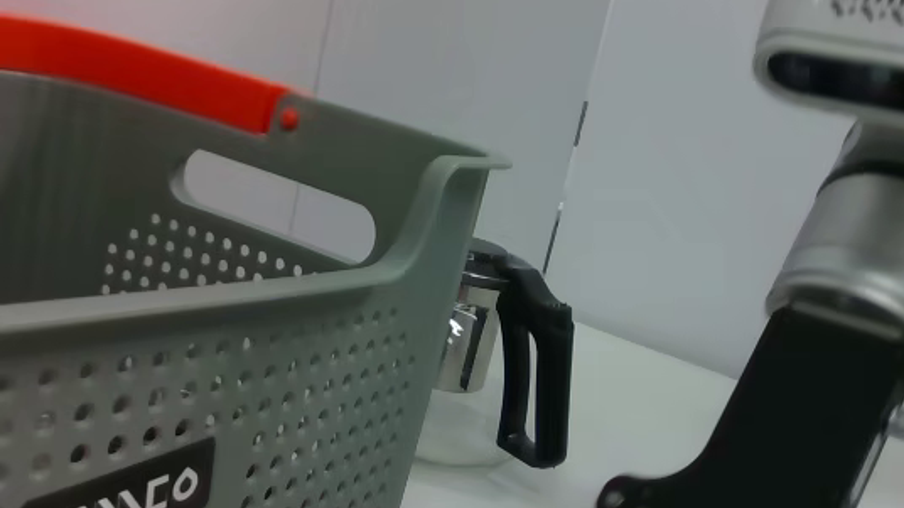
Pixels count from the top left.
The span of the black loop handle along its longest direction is 11.0 cm.
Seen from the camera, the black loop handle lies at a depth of 55.5 cm.
